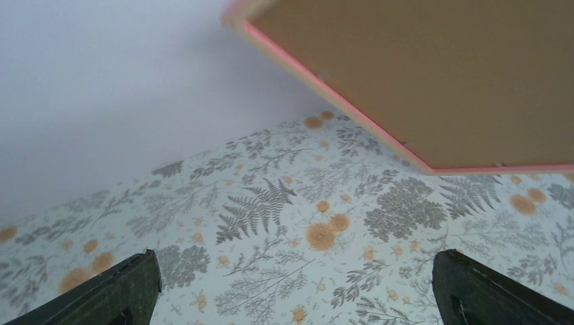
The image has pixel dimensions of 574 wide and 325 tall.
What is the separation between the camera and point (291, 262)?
17.23 inches

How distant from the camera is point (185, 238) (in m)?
0.461

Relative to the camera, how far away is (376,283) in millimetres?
420

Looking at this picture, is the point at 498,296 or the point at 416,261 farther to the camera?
the point at 416,261

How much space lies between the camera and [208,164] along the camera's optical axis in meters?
0.560

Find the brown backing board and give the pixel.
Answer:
(439, 80)

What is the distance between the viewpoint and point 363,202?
1.665 feet

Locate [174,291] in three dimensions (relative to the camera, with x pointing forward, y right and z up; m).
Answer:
(0.409, -0.159, -0.183)

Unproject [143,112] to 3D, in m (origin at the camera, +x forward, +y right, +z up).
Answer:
(0.456, -0.227, 0.077)

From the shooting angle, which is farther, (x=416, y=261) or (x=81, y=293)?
(x=416, y=261)

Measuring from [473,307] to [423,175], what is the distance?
51.5 centimetres

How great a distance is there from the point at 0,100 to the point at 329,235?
1.538 ft

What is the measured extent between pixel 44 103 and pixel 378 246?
507mm

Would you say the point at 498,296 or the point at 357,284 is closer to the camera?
the point at 498,296

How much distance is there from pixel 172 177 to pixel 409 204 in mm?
426

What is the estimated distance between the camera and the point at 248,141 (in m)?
0.598

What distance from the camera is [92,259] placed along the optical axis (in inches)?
17.19

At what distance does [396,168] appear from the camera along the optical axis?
55.6cm
